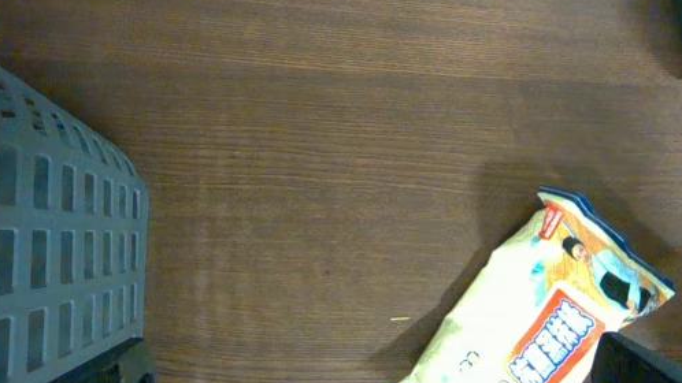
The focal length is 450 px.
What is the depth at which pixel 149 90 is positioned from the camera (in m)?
0.40

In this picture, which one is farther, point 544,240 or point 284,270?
point 284,270

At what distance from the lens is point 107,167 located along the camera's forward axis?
289 mm

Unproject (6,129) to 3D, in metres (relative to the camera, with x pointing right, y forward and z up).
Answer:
(-0.133, 0.189, 0.025)

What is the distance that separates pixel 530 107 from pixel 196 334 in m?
0.35

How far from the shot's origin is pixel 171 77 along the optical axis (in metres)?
0.40

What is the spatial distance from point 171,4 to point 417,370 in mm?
377

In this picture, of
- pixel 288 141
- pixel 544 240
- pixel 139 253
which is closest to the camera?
pixel 544 240

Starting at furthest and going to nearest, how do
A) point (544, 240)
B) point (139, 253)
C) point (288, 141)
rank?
point (288, 141) → point (139, 253) → point (544, 240)

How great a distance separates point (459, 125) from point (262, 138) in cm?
17.2

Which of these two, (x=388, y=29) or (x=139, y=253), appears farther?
(x=388, y=29)

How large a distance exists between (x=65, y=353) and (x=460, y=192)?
0.973 feet

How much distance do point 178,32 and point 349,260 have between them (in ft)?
0.82

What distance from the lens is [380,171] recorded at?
0.39m

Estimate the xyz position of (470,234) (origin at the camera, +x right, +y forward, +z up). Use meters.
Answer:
(0.112, 0.376, -0.037)

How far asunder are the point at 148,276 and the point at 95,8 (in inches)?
9.43

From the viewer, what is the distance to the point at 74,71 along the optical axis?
0.40m

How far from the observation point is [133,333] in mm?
348

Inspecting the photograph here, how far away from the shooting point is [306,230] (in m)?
0.38

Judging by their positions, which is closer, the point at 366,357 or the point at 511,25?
the point at 366,357

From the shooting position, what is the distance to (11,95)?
0.20m

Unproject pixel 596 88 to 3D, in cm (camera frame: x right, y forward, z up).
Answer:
(23.3, 38.9, 9.5)

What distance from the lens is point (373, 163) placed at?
386mm
